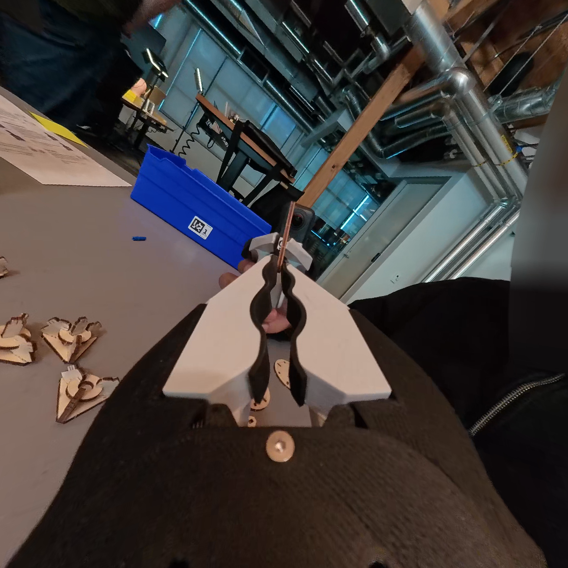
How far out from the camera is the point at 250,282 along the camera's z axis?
0.359ft

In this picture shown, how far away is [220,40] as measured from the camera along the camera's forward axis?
15.956 ft

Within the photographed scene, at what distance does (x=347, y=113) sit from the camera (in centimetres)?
376.8

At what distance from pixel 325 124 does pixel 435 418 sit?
5.46 m

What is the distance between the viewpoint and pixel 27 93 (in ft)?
3.80

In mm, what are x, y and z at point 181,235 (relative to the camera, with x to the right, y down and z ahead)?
(-202, -96, 467)

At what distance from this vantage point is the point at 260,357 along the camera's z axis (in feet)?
0.24

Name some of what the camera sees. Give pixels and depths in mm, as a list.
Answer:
- bin (196,209): 457 mm
- table (92,276): 231 mm

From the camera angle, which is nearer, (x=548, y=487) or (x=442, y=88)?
(x=548, y=487)

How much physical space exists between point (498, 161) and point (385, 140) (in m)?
1.79

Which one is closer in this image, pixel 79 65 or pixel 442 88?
pixel 79 65

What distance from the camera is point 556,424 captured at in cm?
20.1

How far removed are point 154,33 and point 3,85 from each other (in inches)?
187.75

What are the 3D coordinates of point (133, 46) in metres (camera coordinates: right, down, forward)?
(-2.624, -4.160, 4.166)

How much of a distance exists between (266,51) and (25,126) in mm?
5241

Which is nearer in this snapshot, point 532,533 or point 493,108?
point 532,533

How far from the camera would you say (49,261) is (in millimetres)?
212

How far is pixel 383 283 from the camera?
3139 mm
